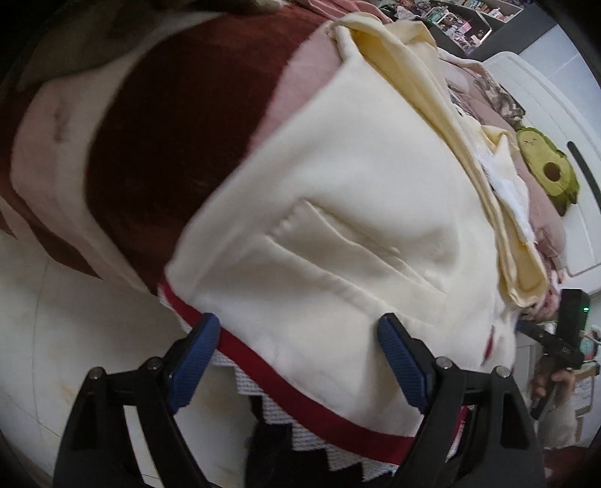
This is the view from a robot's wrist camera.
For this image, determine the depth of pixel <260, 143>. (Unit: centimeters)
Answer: Somewhere near 8.0 centimeters.
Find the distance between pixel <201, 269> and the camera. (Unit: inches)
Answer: It's about 3.9 inches away.
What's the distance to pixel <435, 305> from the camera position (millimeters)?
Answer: Pixel <435, 305> sits about 106 millimeters away.
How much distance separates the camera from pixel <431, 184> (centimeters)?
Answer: Somewhere near 10.9 centimeters.
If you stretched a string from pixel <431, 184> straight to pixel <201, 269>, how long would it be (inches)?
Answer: Roughly 5.0 inches.
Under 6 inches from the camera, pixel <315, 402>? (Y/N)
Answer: Y.
